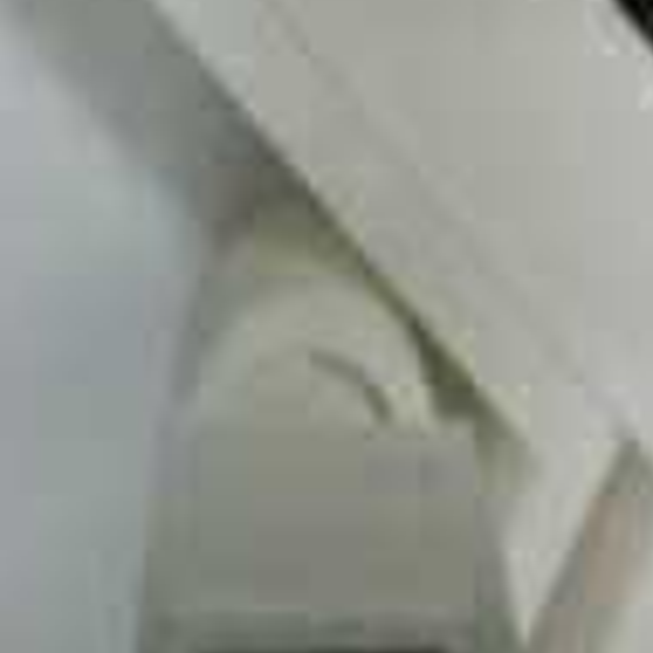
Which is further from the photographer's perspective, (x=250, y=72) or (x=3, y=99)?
(x=3, y=99)

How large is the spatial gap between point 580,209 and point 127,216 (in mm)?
60

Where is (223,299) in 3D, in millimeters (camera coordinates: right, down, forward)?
(-13, -2, 136)

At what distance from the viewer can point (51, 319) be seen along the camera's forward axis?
14.8 cm

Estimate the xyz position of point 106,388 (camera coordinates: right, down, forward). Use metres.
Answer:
(-0.031, 0.005, 0.150)

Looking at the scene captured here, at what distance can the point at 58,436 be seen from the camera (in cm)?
15.0

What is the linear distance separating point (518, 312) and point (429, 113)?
16 mm

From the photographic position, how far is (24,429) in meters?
0.150

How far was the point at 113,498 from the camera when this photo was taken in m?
0.152

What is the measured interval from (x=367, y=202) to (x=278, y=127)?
0.43 inches

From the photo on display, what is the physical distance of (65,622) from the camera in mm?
155

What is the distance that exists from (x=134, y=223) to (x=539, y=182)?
5.6cm

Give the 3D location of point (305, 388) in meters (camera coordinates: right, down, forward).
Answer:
(-0.002, 0.004, 0.126)

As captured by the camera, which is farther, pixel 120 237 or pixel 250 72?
pixel 120 237

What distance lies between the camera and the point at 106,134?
0.473 feet

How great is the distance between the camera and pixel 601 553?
0.417 feet

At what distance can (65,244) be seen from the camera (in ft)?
0.480

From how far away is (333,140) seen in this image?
0.118 metres

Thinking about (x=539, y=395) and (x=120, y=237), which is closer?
(x=539, y=395)
